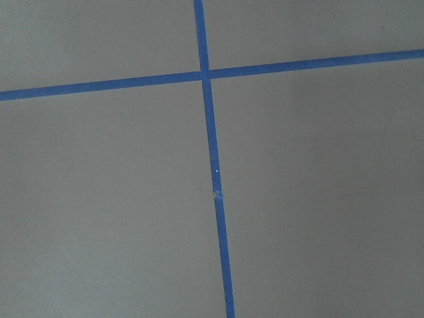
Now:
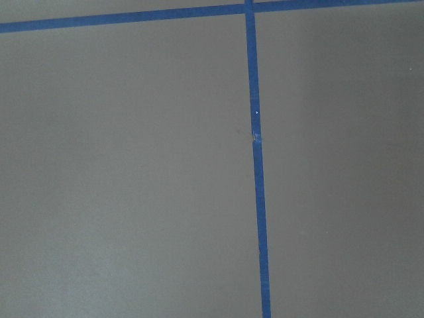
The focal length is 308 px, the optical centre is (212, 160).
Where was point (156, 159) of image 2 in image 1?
[122, 218]
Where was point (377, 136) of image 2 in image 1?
[330, 189]
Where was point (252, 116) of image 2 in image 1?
[213, 175]
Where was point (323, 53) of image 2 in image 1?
[276, 115]
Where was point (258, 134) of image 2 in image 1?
[219, 191]
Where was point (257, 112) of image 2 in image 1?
[217, 170]
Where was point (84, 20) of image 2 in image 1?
[48, 90]
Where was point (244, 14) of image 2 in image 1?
[200, 81]
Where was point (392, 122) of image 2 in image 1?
[343, 175]
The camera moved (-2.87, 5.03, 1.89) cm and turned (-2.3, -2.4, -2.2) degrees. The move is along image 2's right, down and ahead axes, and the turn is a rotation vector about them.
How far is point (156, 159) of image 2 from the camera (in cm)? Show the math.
In image 1: (122, 218)
Lens distortion: small
Without the rotation = (122, 218) rotated by (2.3, 2.4, 2.2) degrees = (134, 202)
Shift in y = 202 - 159 = 43 px
Pixels from centre = 202 - 160 = 42 px
Depth = (focal length * move down - pixels from centre * move ahead) / shift = (308 * 5.03 - 42 * 1.89) / 43 = (1549.24 - 79.38) / 43 = 1469.86 / 43 = 34.2 cm
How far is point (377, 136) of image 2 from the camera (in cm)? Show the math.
In image 1: (330, 189)
Lens distortion: small
Without the rotation = (330, 189) rotated by (2.3, 2.4, 2.2) degrees = (344, 182)
Shift in y = 182 - 136 = 46 px
Pixels from centre = 182 - 160 = 22 px
Depth = (focal length * move down - pixels from centre * move ahead) / shift = (308 * 5.03 - 22 * 1.89) / 46 = (1549.24 - 41.58) / 46 = 1507.66 / 46 = 32.8 cm
